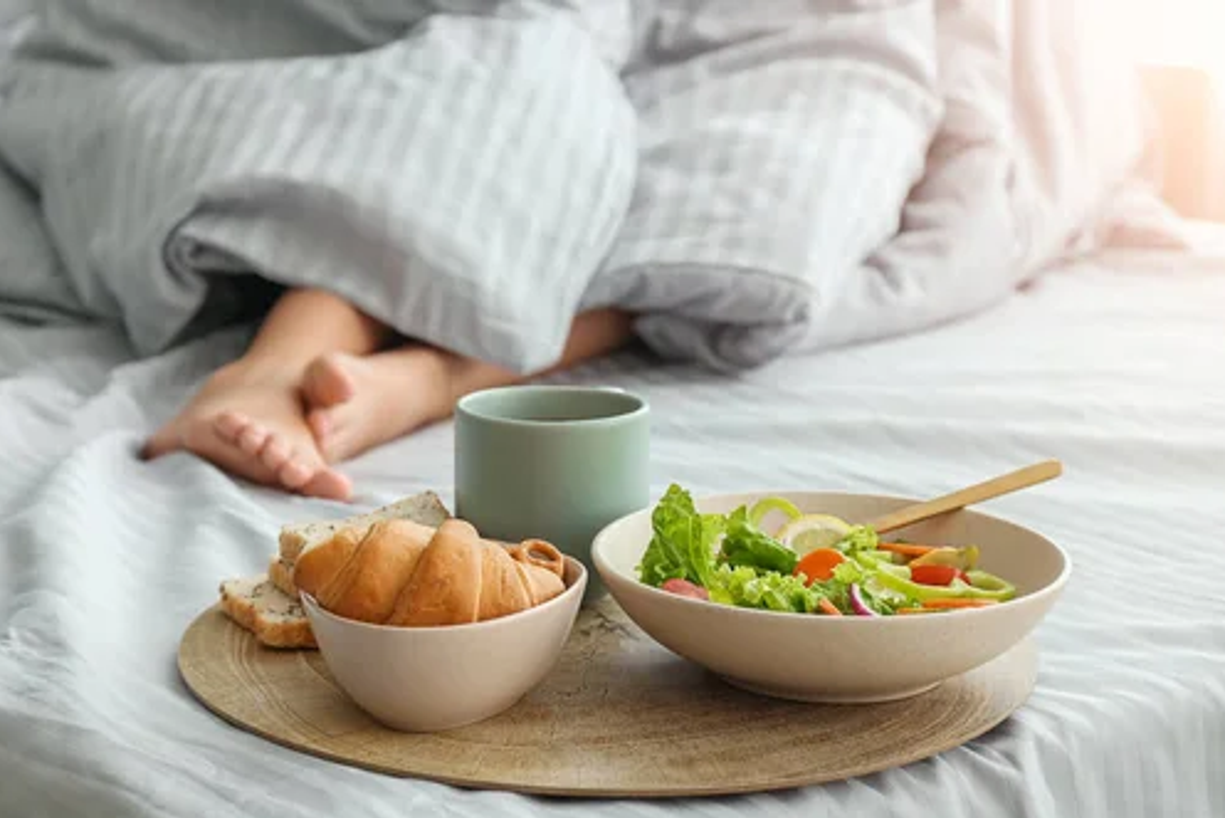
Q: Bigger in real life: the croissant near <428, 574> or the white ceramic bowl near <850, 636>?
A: The white ceramic bowl.
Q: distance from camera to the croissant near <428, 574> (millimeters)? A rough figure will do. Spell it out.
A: One thousand one hundred fifty-five millimetres.
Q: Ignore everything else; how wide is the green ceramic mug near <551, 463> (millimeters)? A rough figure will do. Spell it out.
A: Ninety-three millimetres.
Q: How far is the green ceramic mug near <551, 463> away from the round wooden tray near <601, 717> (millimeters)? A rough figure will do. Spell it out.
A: One hundred sixty millimetres.
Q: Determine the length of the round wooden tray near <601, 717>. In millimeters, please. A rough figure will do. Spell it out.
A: Three hundred fifty-four millimetres.
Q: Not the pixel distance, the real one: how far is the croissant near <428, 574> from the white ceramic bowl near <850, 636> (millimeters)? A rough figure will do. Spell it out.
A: One hundred eighty-two millimetres.
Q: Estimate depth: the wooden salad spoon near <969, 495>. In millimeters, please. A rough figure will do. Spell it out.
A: One thousand three hundred ten millimetres.
